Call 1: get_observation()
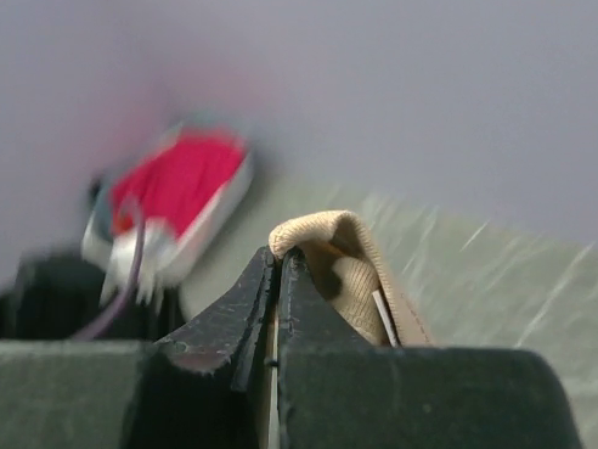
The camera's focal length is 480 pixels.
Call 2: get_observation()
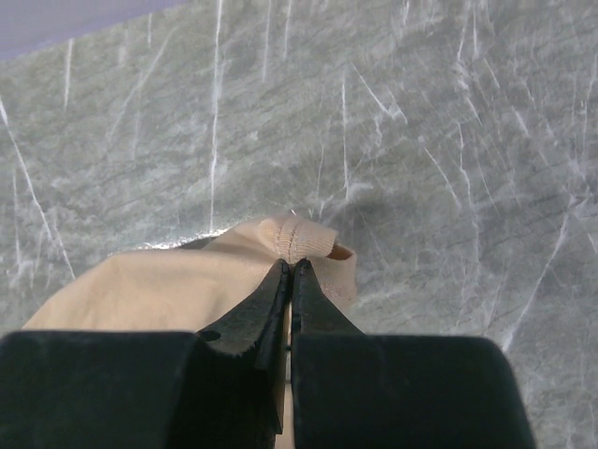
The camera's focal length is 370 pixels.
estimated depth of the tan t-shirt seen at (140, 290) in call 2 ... 299 millimetres
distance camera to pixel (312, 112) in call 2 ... 311 millimetres
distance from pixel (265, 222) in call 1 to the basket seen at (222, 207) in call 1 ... 87 millimetres
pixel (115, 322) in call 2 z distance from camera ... 313 millimetres
